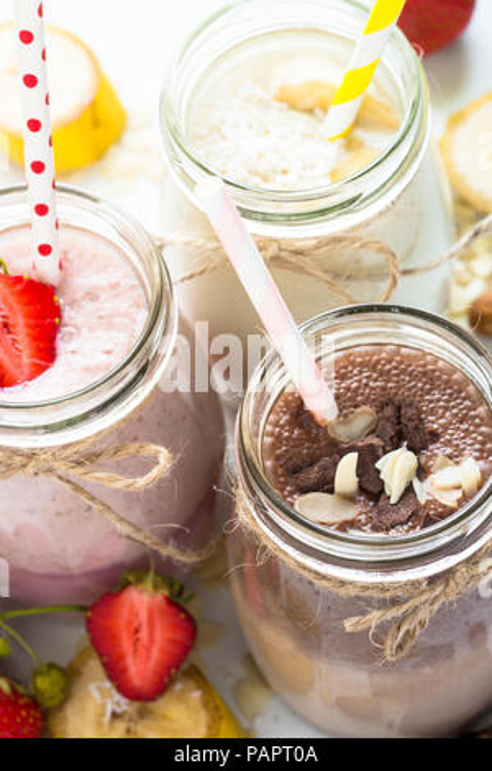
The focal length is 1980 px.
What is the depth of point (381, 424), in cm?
46.4
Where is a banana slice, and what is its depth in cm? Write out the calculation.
Location: (140, 717)
Edges: (51, 711), (233, 716)
Apparent span = √((233 − 51)² + (716 − 711)²) = 182 px
Real span ≈ 4.9 cm
Distance = focal length × real span ÷ apparent span = 1980 × 4.9 ÷ 182 = 53.3 cm
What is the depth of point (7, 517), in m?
0.490
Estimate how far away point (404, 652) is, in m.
0.466
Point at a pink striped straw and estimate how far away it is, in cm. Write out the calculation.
Location: (268, 299)
Edges: (205, 181), (327, 420)
Apparent span = √((327 − 205)² + (420 − 181)²) = 268 px
Real span ≈ 6.1 cm
Distance = focal length × real span ÷ apparent span = 1980 × 6.1 ÷ 268 = 45.1 cm
